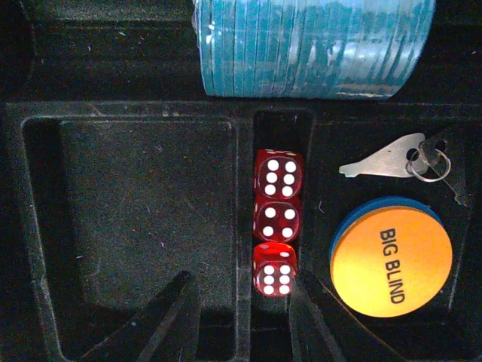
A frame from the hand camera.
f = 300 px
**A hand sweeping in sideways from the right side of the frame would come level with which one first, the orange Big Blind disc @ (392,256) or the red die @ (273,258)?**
the orange Big Blind disc

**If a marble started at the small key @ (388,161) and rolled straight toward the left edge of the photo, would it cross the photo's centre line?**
yes

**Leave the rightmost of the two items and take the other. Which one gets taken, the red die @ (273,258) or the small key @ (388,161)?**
the red die

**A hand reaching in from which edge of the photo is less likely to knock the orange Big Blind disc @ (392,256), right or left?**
left

